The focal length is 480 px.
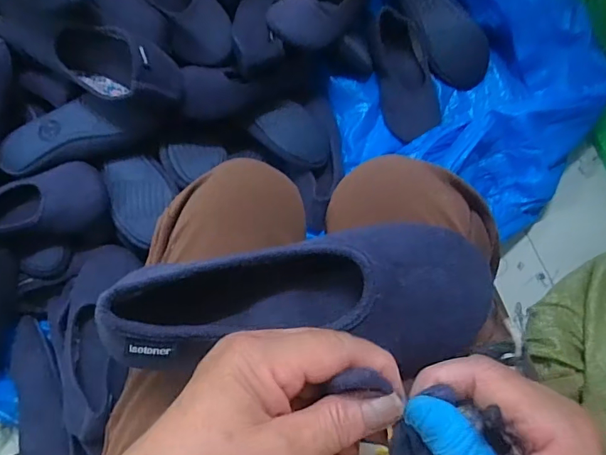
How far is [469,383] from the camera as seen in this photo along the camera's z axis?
0.212 meters

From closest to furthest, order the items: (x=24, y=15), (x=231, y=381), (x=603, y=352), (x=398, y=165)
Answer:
(x=231, y=381) → (x=398, y=165) → (x=24, y=15) → (x=603, y=352)

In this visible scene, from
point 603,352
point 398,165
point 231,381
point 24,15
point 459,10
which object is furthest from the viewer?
point 459,10

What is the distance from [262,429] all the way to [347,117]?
73.7 cm

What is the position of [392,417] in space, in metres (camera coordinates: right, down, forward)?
(0.040, 0.084, 0.211)

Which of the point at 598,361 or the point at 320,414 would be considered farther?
the point at 598,361

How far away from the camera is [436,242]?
0.304 metres

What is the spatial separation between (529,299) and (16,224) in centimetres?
82.3

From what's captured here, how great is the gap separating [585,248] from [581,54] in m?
0.332

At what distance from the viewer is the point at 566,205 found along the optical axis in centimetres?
82.5

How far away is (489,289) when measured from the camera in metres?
0.308

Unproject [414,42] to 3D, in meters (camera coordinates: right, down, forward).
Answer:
(0.200, -0.331, 0.846)

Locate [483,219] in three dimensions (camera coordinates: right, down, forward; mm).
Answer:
(164, -7, 429)

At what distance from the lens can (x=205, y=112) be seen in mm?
738

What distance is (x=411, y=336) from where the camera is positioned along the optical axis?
296mm

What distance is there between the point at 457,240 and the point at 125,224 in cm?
54.1

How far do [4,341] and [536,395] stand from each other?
0.772 metres

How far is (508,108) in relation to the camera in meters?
0.777

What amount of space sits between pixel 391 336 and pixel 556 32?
75.5 cm

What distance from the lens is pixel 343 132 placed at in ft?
2.811

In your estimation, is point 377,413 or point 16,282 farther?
point 16,282

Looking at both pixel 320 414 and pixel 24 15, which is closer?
pixel 320 414

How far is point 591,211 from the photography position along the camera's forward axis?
0.825 meters
